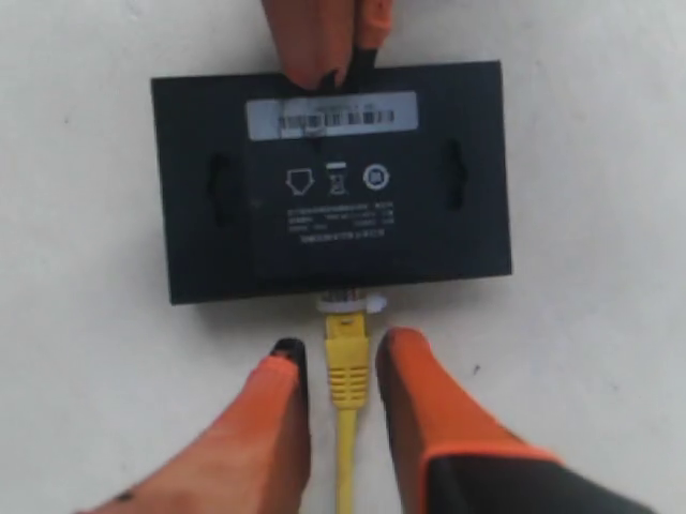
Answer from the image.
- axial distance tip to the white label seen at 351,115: 32 mm.
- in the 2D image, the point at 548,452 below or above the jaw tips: Below.
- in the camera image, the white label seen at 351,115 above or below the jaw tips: Above.
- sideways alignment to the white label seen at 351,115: 1 mm right.
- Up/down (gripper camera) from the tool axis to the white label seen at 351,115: Up.
